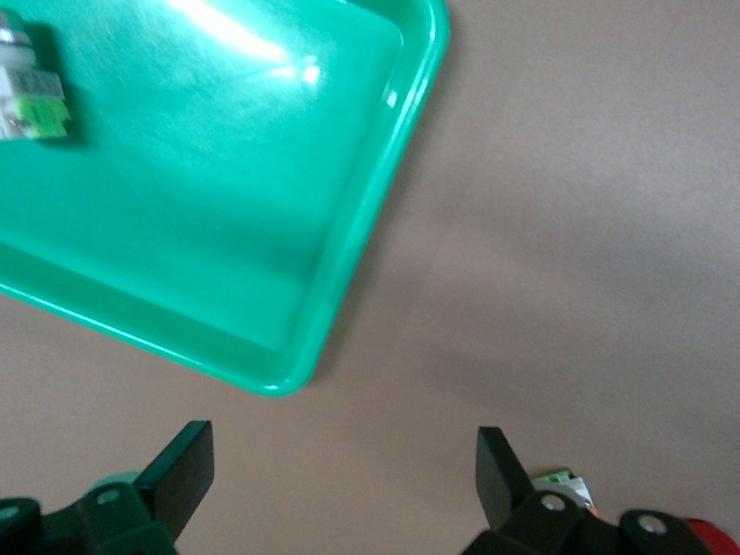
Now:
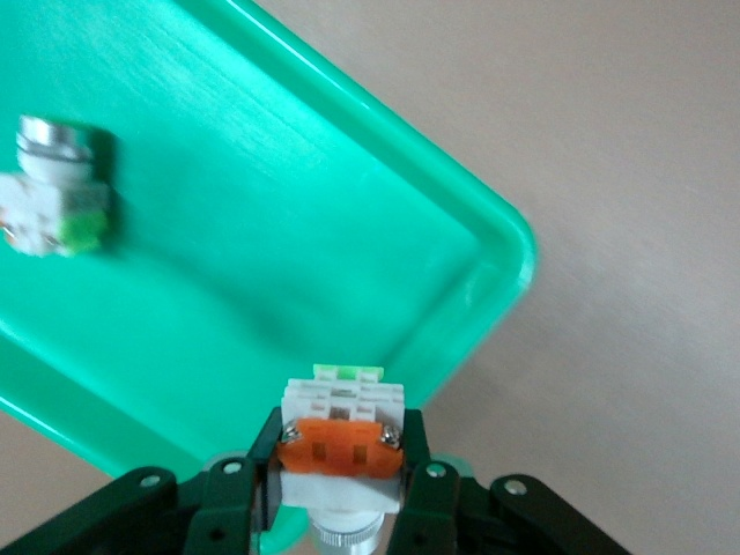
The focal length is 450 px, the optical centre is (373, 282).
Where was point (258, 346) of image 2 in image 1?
[229, 198]
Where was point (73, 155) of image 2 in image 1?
[10, 38]
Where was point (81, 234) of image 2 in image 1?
[42, 117]
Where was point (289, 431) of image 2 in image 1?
moved
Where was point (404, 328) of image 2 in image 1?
[352, 143]
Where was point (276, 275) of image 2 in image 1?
[224, 122]
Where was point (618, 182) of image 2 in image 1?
out of view
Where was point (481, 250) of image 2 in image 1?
[399, 37]
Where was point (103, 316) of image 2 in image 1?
[93, 207]
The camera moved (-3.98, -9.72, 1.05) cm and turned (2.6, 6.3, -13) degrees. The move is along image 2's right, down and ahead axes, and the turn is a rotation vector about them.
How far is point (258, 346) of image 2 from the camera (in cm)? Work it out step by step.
Match in image 1: (229, 198)
Lens distortion: small
Corrected for the turn = (229, 198) rotated by (-2.6, -6.3, 13) degrees = (196, 179)
Parallax in y = 179 - 346 = -167 px
Pixels from centre = 179 - 282 = -103 px
Depth = (focal length × move down - pixels from centre × move ahead) / parallax = (450 × (-9.72) - (-103) × 1.05) / (-167) = (-4374 - (-108.15)) / (-167) = -4265.85 / (-167) = 25.5 cm
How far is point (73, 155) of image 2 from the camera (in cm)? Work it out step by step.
Match in image 1: (10, 38)
Lens distortion: small
Corrected for the turn = (10, 38) rotated by (-2.6, -6.3, 13) degrees = (2, -43)
Parallax in y = -43 - 155 = -198 px
Pixels from centre = -43 - 282 = -325 px
Depth = (focal length × move down - pixels from centre × move ahead) / parallax = (450 × (-9.72) - (-325) × 1.05) / (-198) = (-4374 - (-341.25)) / (-198) = -4032.75 / (-198) = 20.4 cm
